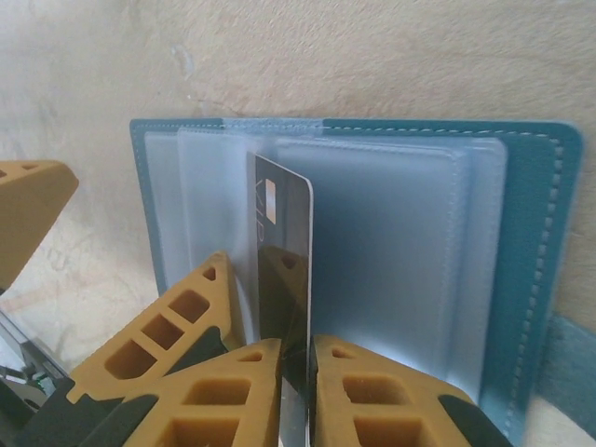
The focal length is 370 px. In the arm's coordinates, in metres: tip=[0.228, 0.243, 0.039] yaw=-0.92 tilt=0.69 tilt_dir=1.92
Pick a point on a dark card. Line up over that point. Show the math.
Dark card: at (285, 233)
Going straight down, the gripper lands at: (345, 317)
Error right in the picture ≈ -0.011 m
Error up in the picture ≈ 0.028 m
Picture right, in the arm's axes = (cos(yaw), sin(yaw)) = (cos(-0.92), sin(-0.92)) = (0.606, -0.796)
Picture up, in the arm's axes = (-sin(yaw), cos(yaw)) = (0.796, 0.606)
Move = error right × picture right + error up × picture up = -0.011 × (0.606, -0.796) + 0.028 × (0.796, 0.606) = (0.016, 0.026) m
Target = tip + move = (0.228, 0.243) + (0.016, 0.026) = (0.244, 0.269) m
Distance to move = √(0.016² + 0.026²) = 0.031 m
Lined up to begin with (within 0.02 m)? 0.031 ≥ 0.02, so no
